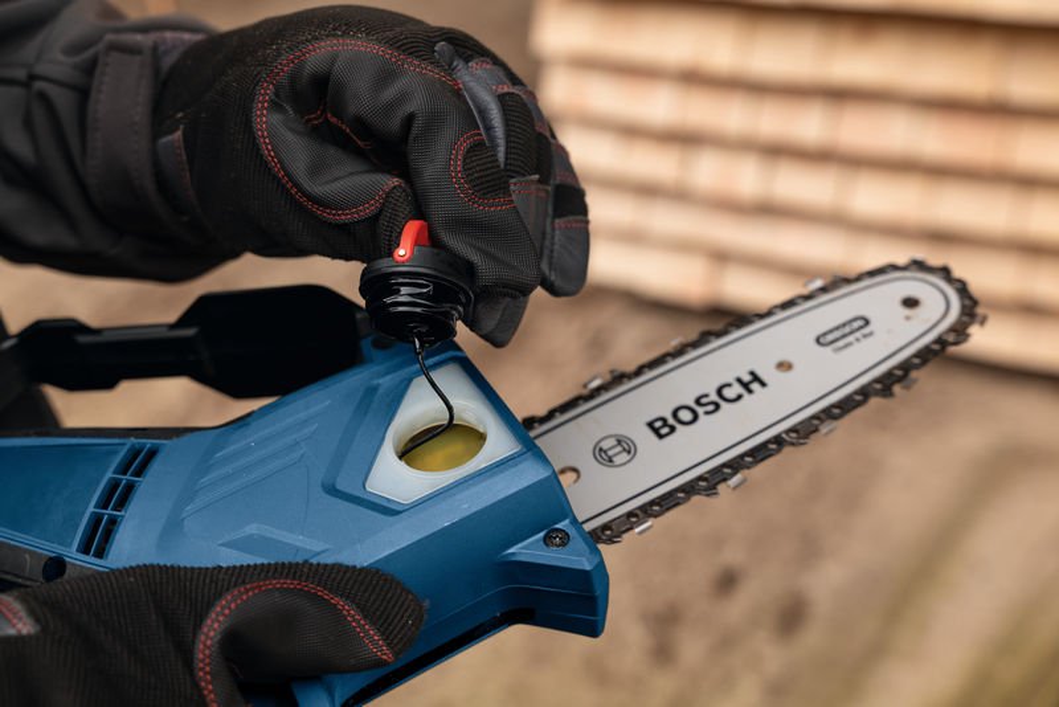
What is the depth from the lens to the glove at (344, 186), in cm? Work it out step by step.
Edge pixels: (161, 83), (588, 247)
Physical size parallel to the image plane ≈ 14.8 cm
Apparent size = √((588 − 161)² + (247 − 83)²) = 457 px
Focal length ≈ 1680 px
Depth = focal length × physical size / apparent size = 1680 × 14.8 / 457 = 54.4 cm
